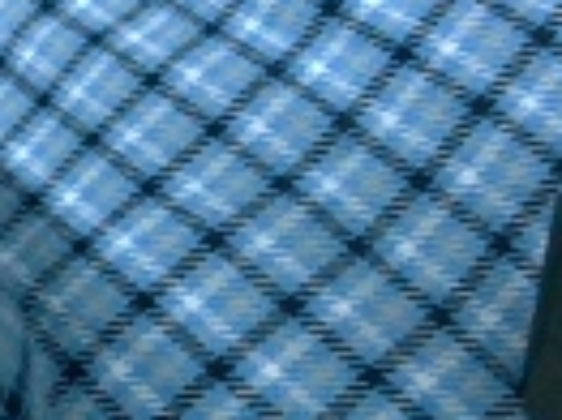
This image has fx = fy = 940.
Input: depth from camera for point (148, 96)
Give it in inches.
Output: Approximately 5.2 inches.
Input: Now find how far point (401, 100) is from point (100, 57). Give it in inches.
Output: Approximately 1.7 inches.
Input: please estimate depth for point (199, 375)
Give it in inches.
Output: Approximately 4.4 inches.
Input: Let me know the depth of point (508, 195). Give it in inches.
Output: Approximately 4.7 inches.
